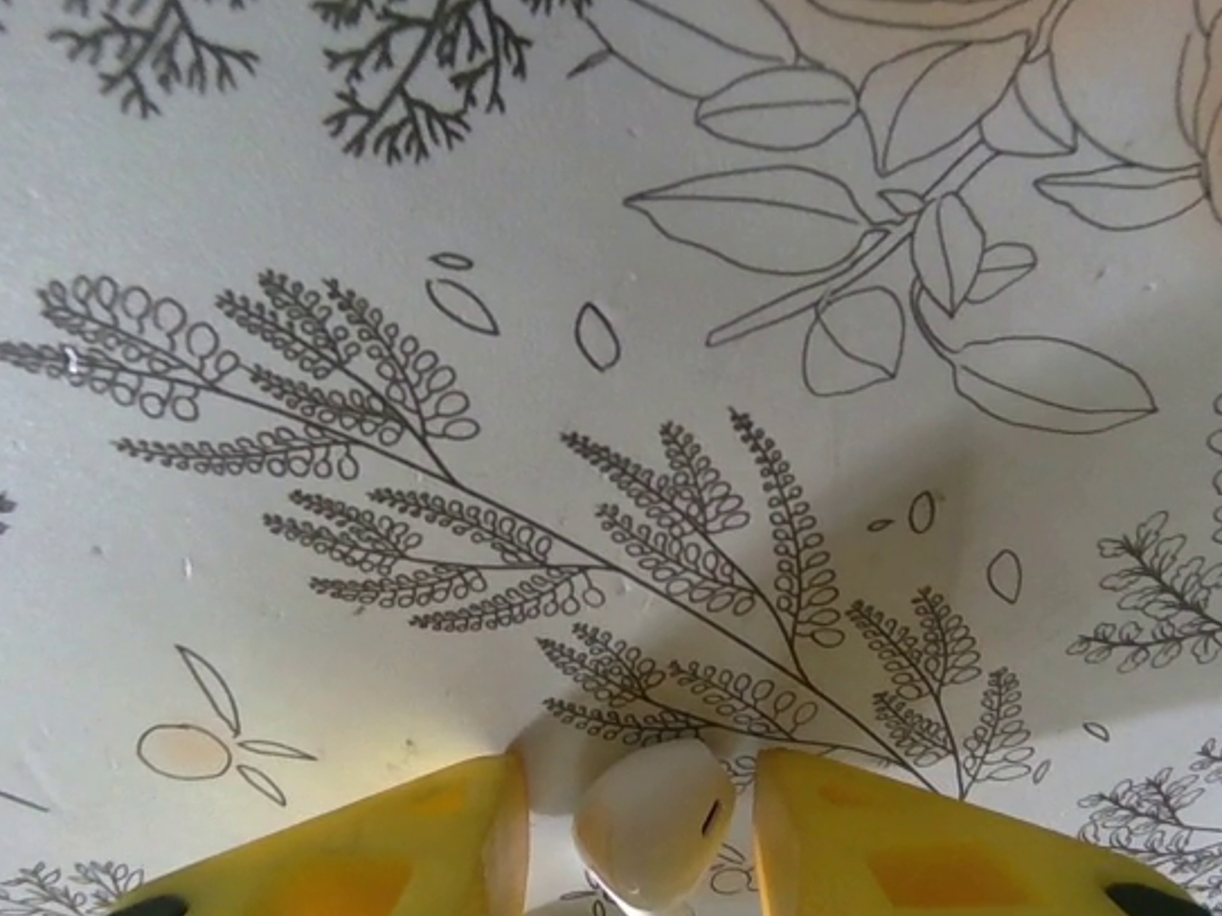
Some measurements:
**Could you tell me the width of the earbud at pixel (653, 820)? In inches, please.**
Probably around 0.6 inches.

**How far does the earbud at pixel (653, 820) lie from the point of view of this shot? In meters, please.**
Its depth is about 0.088 meters.

